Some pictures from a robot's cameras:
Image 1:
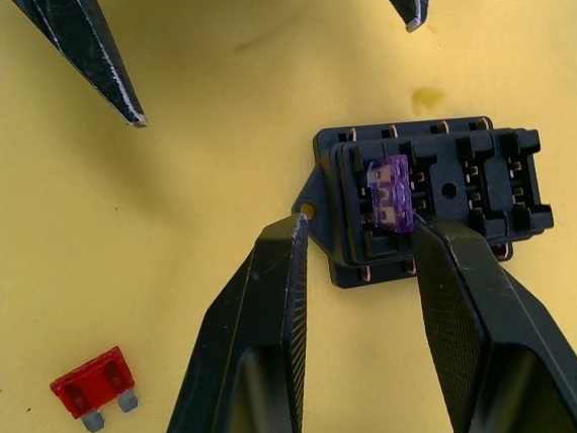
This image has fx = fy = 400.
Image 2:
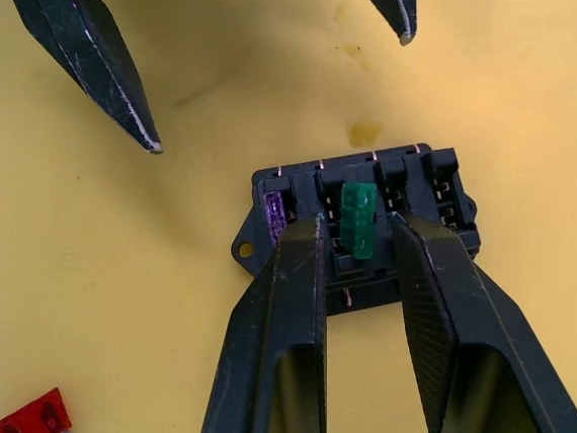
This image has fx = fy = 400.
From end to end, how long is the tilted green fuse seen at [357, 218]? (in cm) 2.1 centimeters
